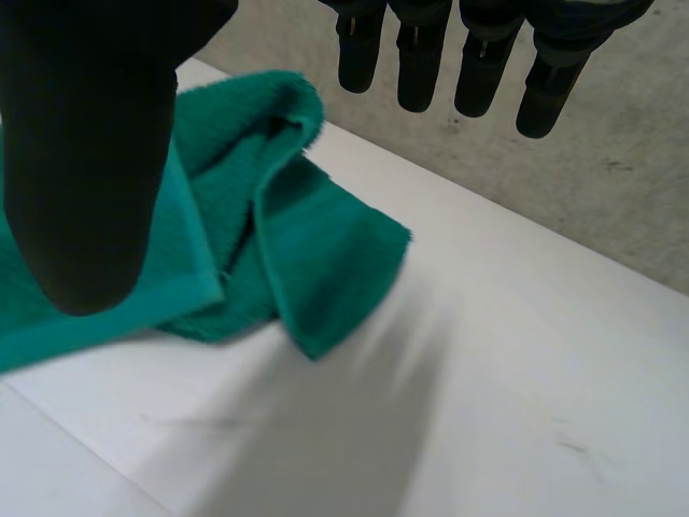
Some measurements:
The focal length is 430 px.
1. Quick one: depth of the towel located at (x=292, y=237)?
27.2 centimeters
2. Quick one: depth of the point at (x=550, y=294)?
40.9 centimeters
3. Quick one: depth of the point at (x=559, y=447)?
25.2 centimeters
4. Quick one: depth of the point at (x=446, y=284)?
35.3 centimeters
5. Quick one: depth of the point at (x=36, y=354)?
19.0 centimeters
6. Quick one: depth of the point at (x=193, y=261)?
21.2 centimeters
